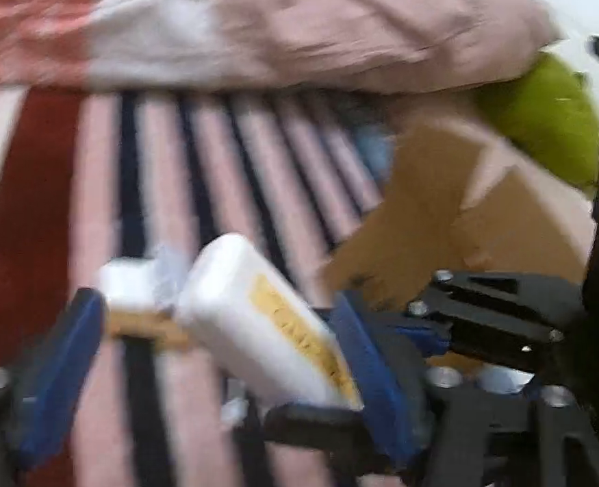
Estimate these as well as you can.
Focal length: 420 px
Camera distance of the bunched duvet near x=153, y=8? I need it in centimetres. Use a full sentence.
The camera's distance to the bunched duvet near x=153, y=8 comes out to 41.0 centimetres.
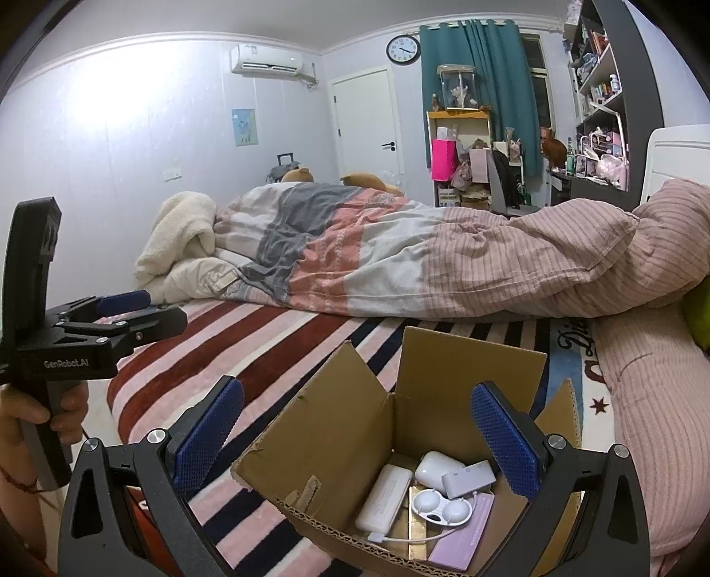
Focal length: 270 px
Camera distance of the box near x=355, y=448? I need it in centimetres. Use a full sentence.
The camera's distance to the box near x=355, y=448 comes out to 21.5 centimetres.
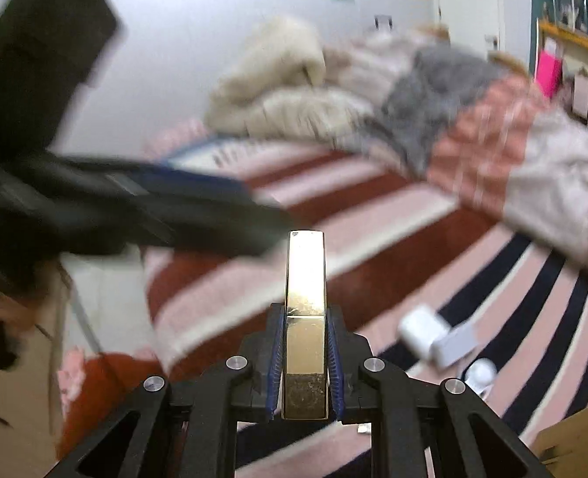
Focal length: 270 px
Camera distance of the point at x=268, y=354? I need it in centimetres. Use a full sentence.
The camera's distance to the point at x=268, y=354 comes out to 8.2 centimetres.
